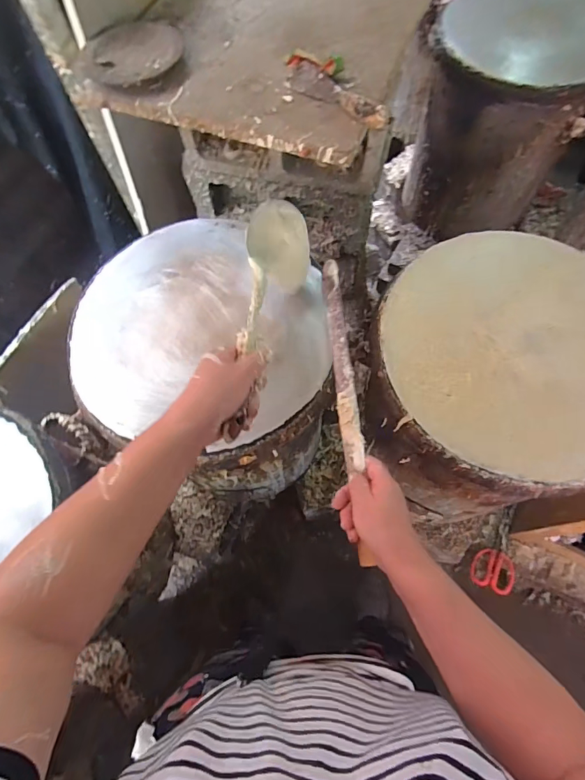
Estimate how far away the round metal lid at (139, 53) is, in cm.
64.3
